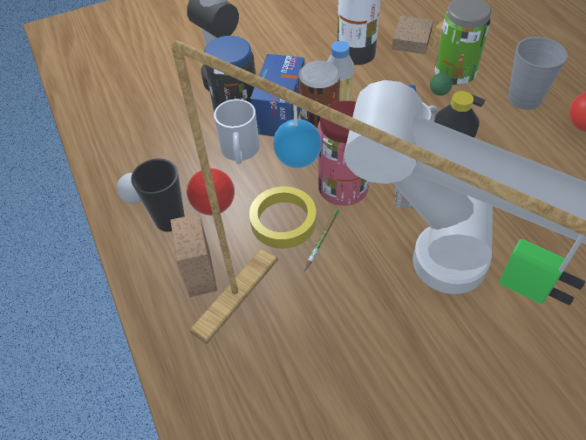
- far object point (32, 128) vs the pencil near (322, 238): Point (32, 128)
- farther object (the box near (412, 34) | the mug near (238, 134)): The box
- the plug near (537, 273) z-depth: 39.9 cm
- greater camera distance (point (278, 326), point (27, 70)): Point (27, 70)
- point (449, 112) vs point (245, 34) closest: Point (449, 112)
